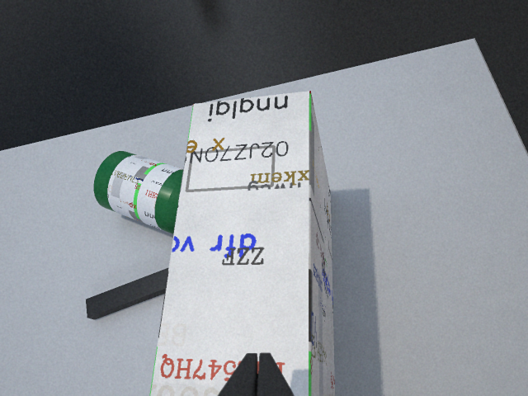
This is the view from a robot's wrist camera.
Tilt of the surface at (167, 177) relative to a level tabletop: 19°
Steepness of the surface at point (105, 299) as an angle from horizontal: 0°
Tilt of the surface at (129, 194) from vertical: 59°
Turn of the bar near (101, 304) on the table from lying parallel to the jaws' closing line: 16°
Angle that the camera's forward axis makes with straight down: 29°
